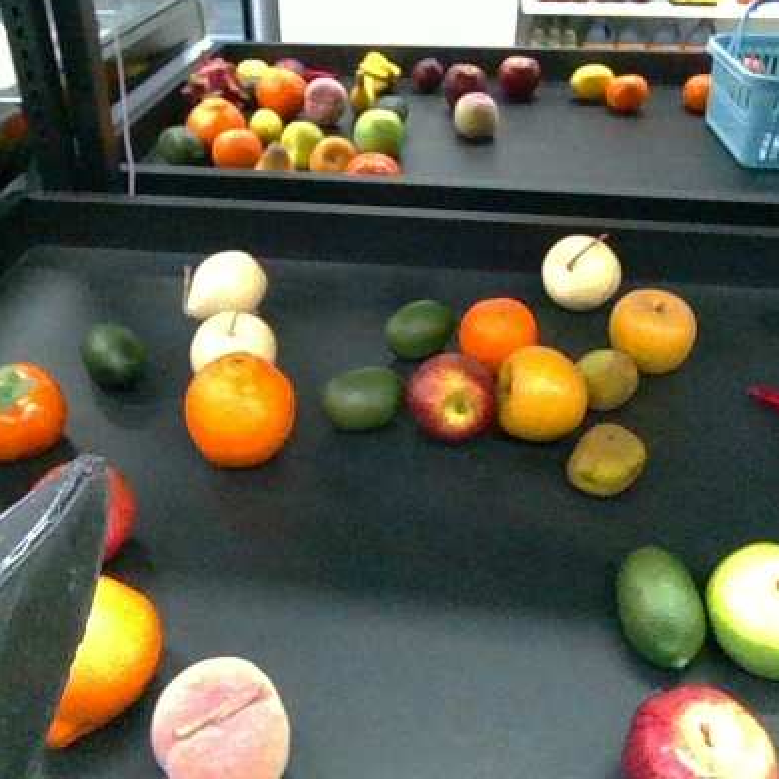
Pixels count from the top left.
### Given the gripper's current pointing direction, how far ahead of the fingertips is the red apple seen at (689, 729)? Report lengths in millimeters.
188 millimeters

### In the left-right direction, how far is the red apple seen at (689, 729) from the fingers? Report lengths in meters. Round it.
right 0.16 meters

